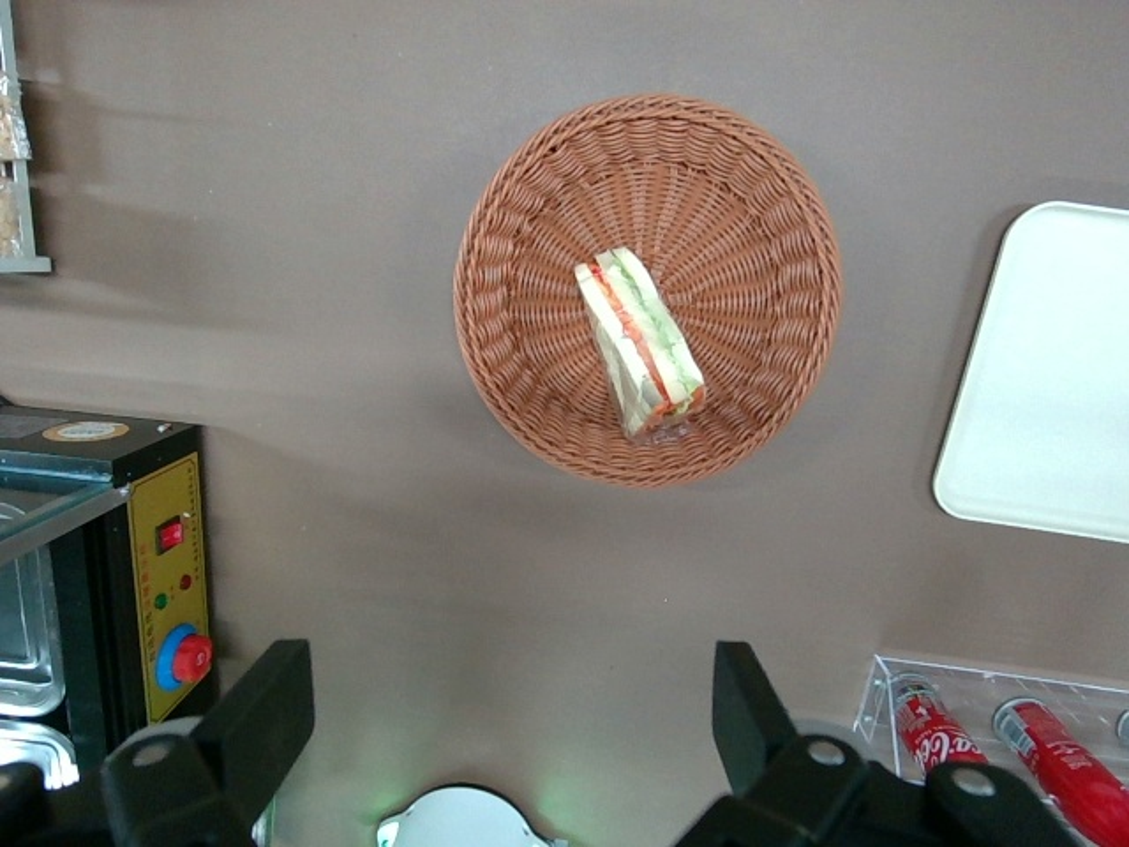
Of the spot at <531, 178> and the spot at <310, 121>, the spot at <531, 178> is higher.
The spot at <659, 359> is 11 centimeters above the table.
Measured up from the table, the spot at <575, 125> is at 5 centimeters.
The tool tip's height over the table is 44 centimeters.
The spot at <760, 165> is 4 centimeters above the table.
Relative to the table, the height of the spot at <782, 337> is 2 centimeters.
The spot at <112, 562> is 12 centimeters above the table.
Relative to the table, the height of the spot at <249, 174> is 0 centimeters.
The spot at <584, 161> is 2 centimeters above the table.
